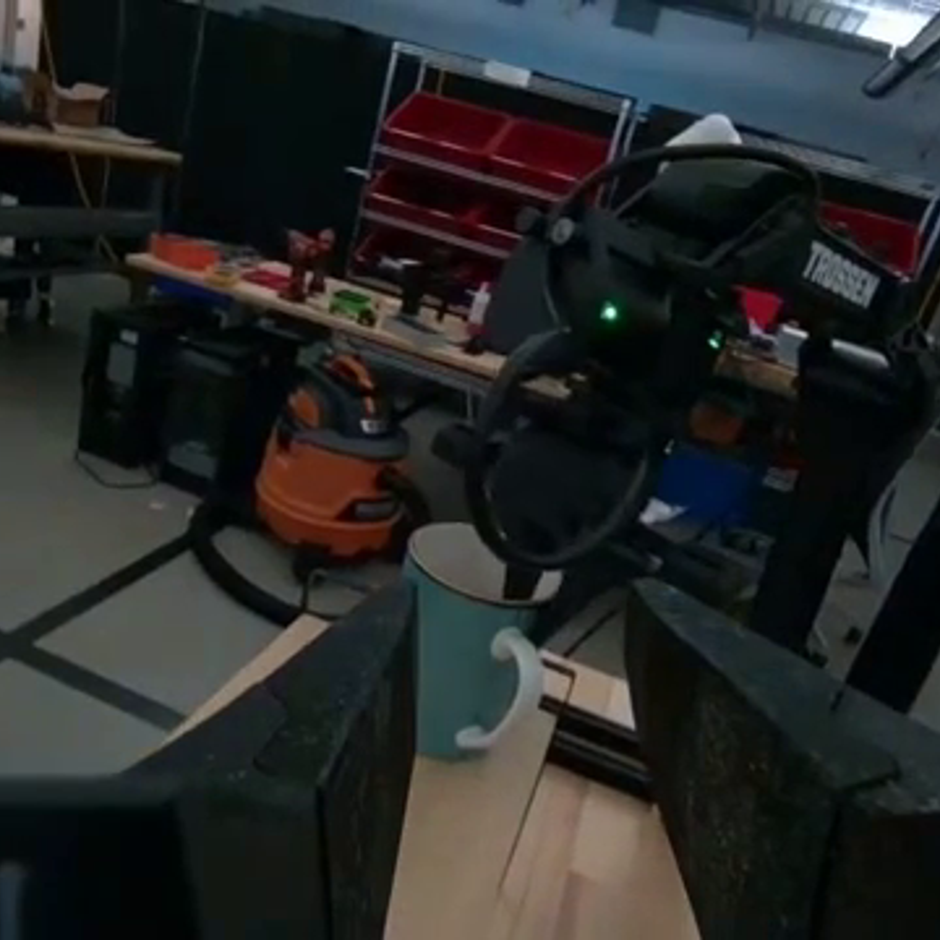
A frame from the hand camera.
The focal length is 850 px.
Input: How far would my fingertips travel in a straight line to get to the teal mug? (Unit: inches) Just the number.
Output: 14.4
